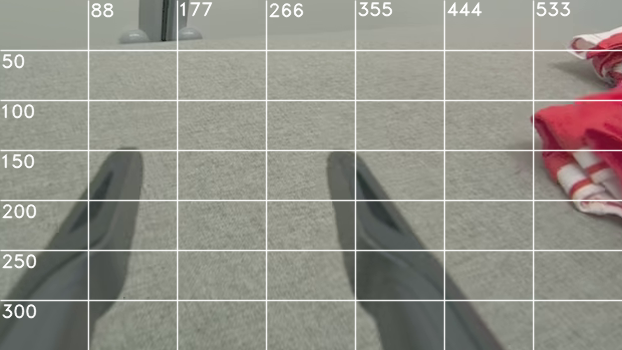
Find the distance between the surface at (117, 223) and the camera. about 8.0 centimetres
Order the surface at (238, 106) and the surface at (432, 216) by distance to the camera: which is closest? the surface at (432, 216)
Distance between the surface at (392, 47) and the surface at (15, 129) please about 25.2 centimetres
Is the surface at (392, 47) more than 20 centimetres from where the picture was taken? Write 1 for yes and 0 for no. 1
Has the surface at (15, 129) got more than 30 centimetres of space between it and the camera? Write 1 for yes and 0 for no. 0
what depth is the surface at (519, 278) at about 19.3 centimetres
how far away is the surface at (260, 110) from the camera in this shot about 24.8 centimetres
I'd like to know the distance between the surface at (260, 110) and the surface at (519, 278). about 13.4 centimetres
